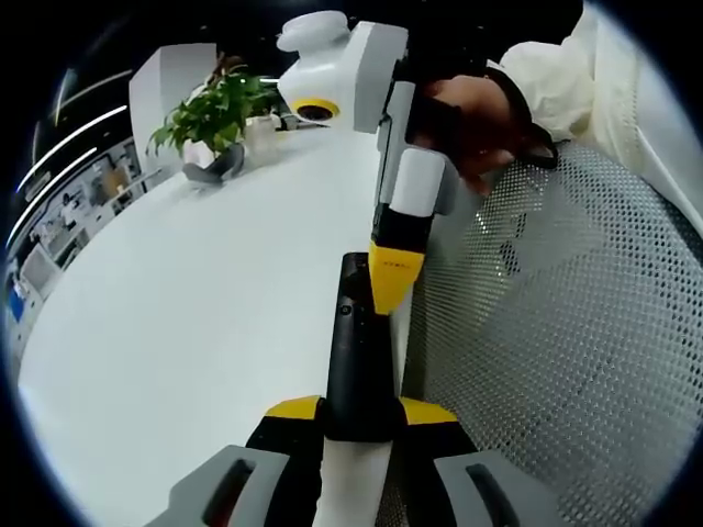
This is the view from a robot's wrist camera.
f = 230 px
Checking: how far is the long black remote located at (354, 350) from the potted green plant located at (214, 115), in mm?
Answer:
Somewhere around 654 mm.
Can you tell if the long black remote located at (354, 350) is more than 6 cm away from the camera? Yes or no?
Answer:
Yes.
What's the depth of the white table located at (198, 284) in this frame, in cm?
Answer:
20 cm, roughly.
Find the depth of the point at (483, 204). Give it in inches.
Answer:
I'd say 6 in.
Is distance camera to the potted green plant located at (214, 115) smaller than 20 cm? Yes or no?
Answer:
No.
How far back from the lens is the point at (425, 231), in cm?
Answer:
Roughly 11 cm from the viewpoint.
